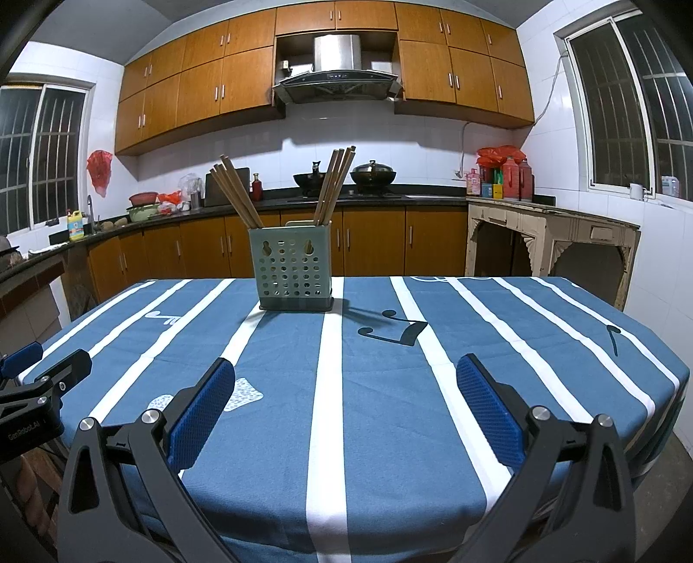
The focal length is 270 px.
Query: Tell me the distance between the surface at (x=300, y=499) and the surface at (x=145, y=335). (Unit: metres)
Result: Around 0.374 m.
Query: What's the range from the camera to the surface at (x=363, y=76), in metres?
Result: Estimated at 1.393 m.
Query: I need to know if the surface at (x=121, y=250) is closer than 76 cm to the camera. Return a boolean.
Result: False
